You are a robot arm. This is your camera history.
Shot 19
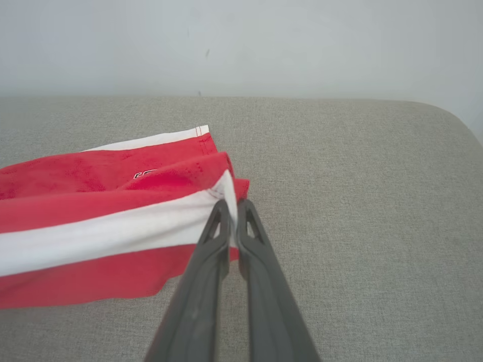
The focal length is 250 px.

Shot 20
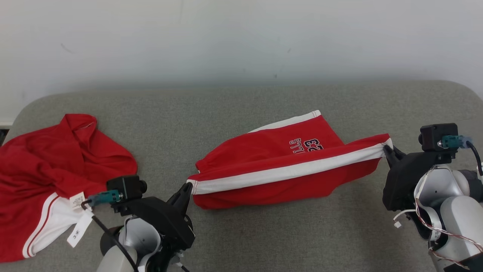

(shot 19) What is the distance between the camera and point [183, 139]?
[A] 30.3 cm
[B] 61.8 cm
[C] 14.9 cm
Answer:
A
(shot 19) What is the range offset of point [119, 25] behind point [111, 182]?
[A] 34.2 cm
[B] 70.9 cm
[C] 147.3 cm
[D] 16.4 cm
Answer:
D
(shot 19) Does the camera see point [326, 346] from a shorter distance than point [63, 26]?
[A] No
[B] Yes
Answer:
B
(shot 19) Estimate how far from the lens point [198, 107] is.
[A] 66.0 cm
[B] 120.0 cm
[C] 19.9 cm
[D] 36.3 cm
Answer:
D
